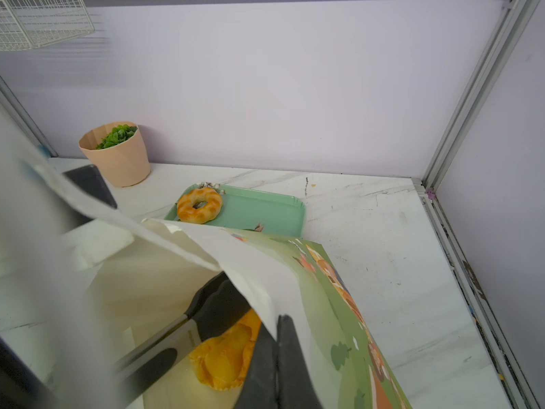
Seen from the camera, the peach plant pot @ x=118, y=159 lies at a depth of 555 mm.
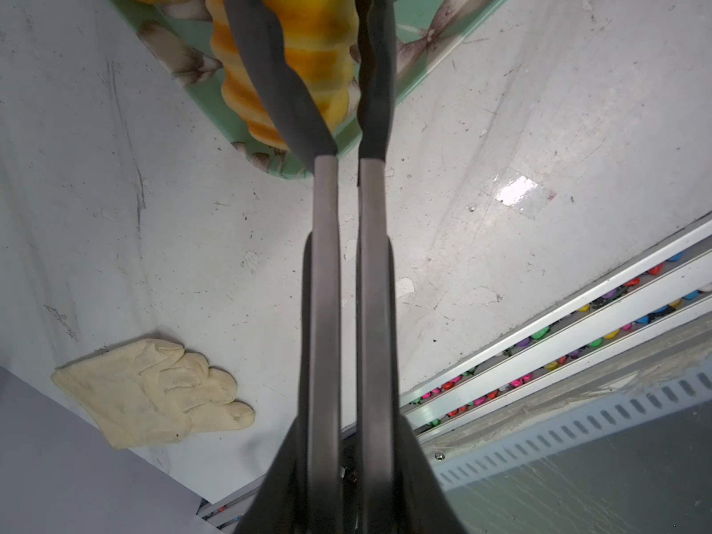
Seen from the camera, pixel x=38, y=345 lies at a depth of 359 mm.
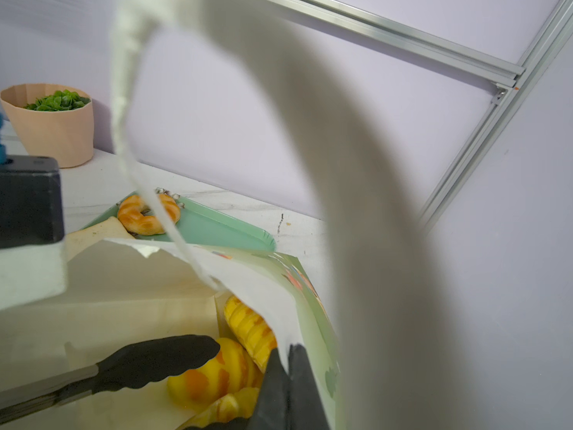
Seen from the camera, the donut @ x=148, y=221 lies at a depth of 461 mm.
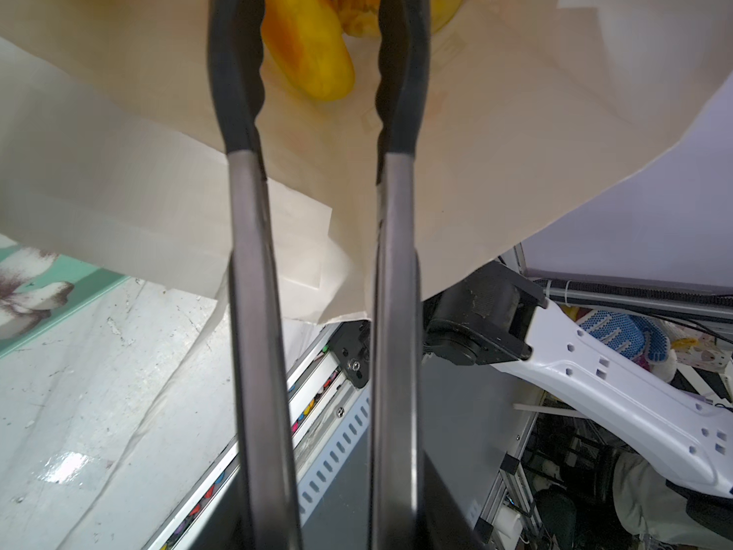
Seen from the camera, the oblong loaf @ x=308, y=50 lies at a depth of 187 mm.
